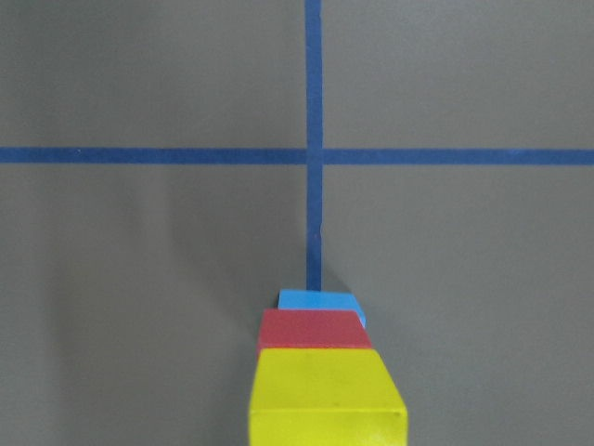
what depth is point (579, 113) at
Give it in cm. 26.7
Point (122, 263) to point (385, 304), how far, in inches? 6.8
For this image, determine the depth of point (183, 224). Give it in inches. 10.8
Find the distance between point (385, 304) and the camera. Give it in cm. 28.0
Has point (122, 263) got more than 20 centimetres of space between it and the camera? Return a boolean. True
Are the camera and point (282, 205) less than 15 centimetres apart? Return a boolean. False
